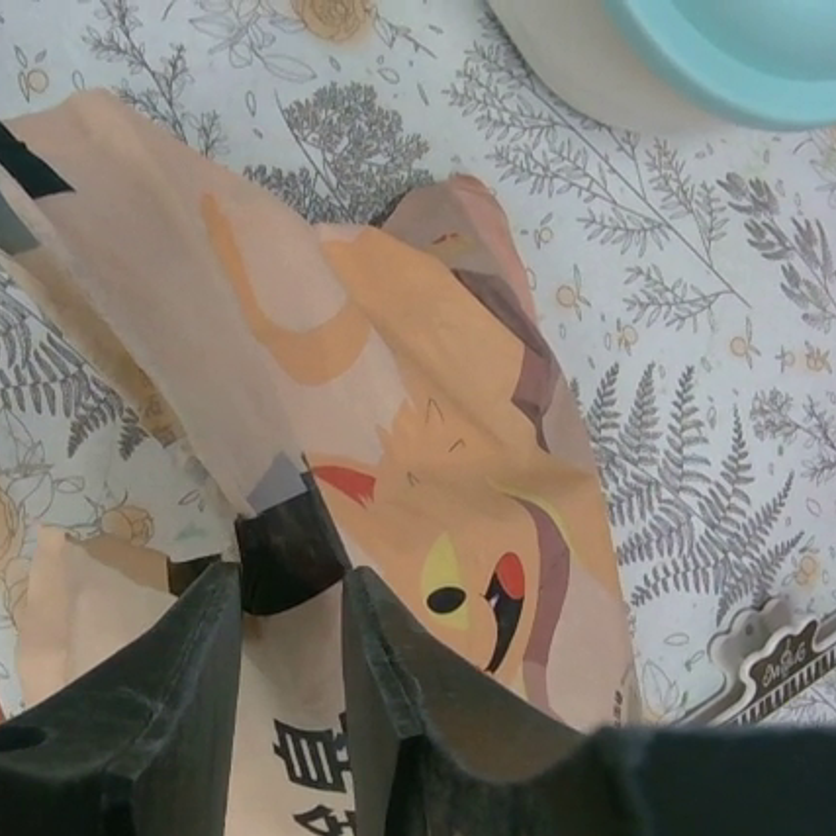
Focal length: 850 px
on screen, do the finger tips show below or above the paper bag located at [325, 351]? In the image, the finger tips are below the paper bag located at [325, 351].
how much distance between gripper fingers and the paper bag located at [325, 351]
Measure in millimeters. Looks like 92 mm.
